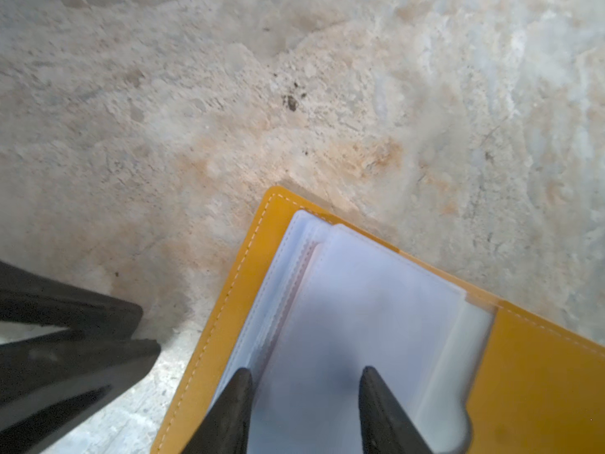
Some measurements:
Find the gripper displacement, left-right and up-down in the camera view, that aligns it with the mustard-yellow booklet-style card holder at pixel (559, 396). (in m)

0.115 m right, 0.030 m down

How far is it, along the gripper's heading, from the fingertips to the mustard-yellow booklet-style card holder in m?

0.015 m

